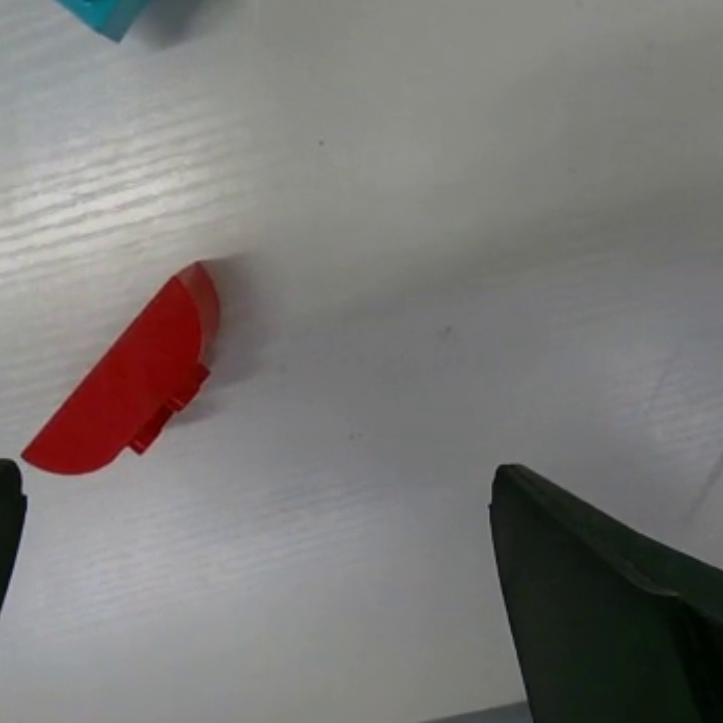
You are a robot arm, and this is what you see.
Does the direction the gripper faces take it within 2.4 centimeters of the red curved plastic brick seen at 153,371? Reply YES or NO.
NO.

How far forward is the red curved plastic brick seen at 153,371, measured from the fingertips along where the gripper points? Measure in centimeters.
4.9 centimeters.

